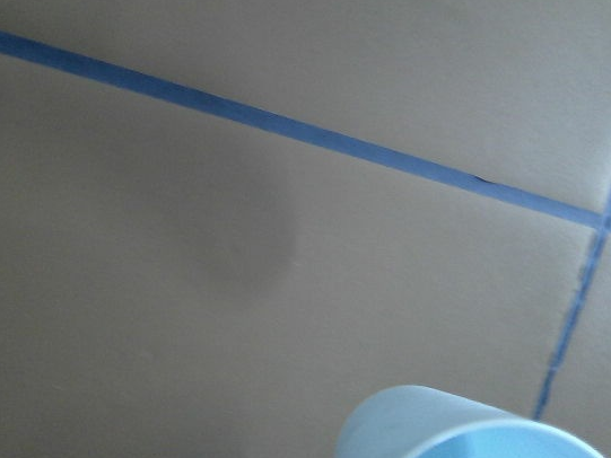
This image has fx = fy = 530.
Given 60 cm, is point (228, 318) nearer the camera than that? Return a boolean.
True

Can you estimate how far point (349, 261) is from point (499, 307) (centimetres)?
10.7 cm

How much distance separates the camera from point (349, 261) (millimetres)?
299 mm

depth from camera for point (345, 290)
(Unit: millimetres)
300 mm

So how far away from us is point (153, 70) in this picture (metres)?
0.259 m

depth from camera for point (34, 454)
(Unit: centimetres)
26.6 cm

